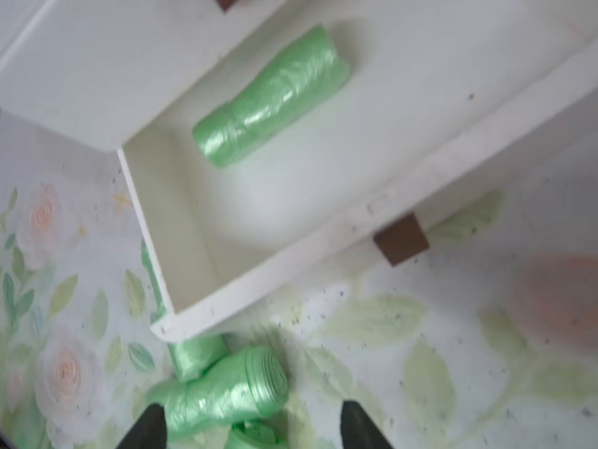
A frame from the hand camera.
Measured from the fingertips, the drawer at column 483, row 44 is 21.9 cm away.
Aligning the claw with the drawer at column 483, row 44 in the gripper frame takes 13.0 cm to the right and 9.4 cm up.
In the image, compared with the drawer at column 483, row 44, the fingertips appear lower.
